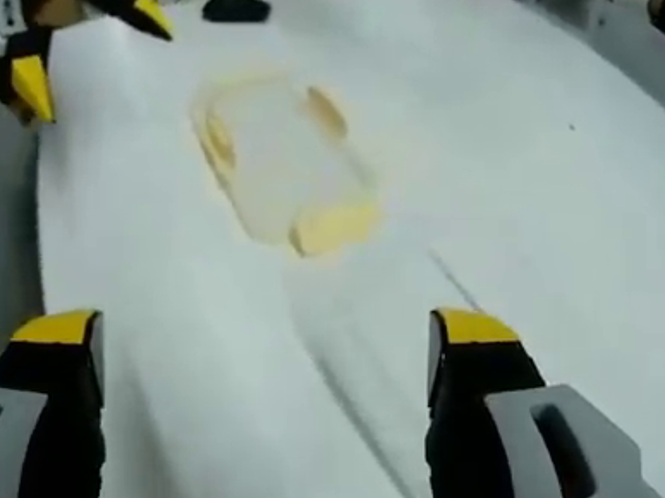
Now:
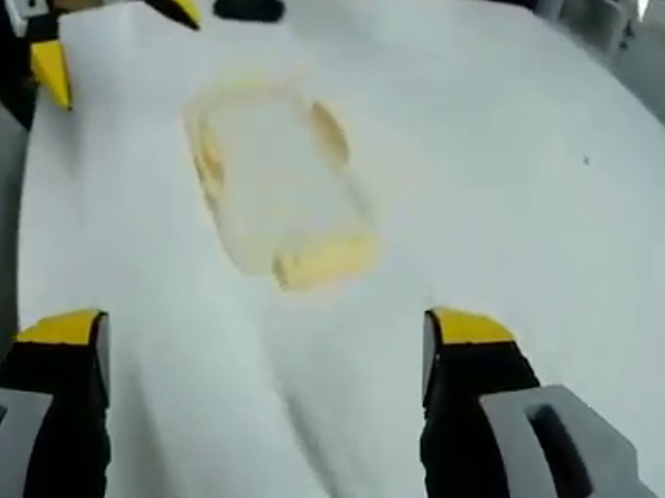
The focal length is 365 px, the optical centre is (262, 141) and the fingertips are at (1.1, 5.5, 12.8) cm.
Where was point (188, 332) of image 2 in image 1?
[214, 303]
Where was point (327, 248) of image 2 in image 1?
[336, 217]
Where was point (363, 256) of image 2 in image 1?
[370, 222]
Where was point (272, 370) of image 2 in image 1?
[296, 332]
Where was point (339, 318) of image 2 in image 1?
[354, 279]
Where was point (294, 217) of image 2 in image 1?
[303, 190]
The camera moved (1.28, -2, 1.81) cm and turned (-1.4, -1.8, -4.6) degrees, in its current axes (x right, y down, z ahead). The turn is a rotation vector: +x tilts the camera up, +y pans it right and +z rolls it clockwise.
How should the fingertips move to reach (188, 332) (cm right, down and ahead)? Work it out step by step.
Match in image 1: (214, 303)
Lens distortion: too large to triangulate
Depth by eye ≈ 18.3 cm
Right of the camera ≈ -4.2 cm
Down from the camera ≈ 10.8 cm
From the fingertips = (right, down, depth) - fingertips = (-4.2, 10.8, 18.3) - (1.1, 5.5, 12.8) = (-5.3, 5.3, 5.5) cm
Between the fingers? no
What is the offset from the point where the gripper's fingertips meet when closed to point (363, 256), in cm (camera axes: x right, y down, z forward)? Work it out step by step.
Match in image 1: (370, 222)
Lens distortion: too large to triangulate
Depth by eye ≈ 23.0 cm
Right of the camera ≈ 6.8 cm
Down from the camera ≈ 7.7 cm
From the fingertips = (right, down, depth) - fingertips = (6.8, 7.7, 23.0) - (1.1, 5.5, 12.8) = (5.7, 2.2, 10.2) cm
Between the fingers? no
